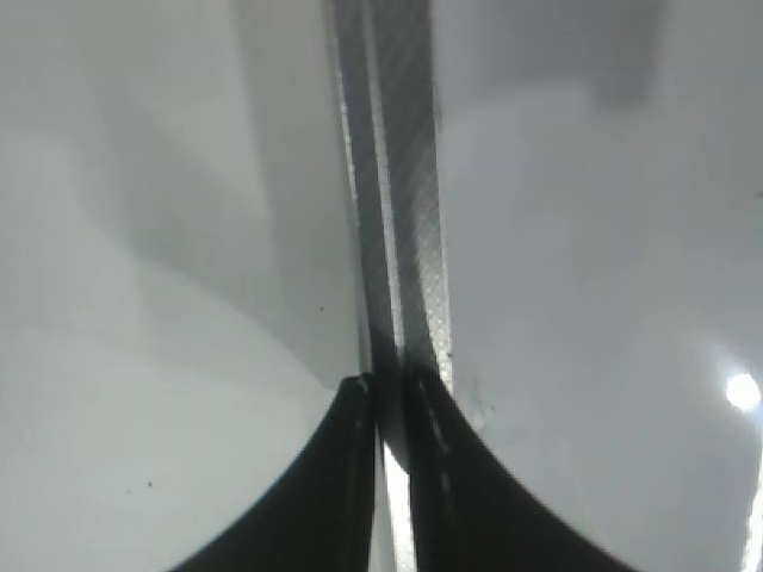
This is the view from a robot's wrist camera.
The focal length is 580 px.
how far do I still have to push forward to be even with the frame strip at [405, 179]
(A) 0.7 inches (B) 4.7 inches (C) 1.3 inches (D) 2.4 inches
(A) 0.7 inches
Is the frame strip at [405, 179] within 0.81 inches of the gripper's line of approach?
(A) Yes (B) No
(B) No
